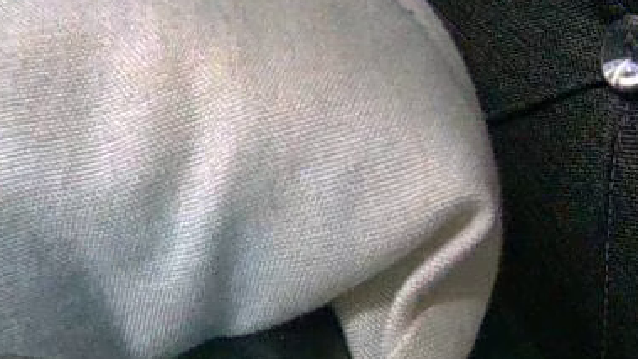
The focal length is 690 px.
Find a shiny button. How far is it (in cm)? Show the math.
Position in the image: (630, 42)
Edges: (631, 16), (631, 91)
Span in the image = 91 - 16 = 75 px
True span ≈ 1.7 cm
Distance from the camera = focal length × true span / span in the image = 690 × 1.7 / 75 = 15.6 cm
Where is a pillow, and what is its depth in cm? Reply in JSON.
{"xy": [110, 112], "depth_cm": 6.1}
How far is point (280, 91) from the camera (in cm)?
6.3
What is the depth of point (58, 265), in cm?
6.4
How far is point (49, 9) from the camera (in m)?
0.064
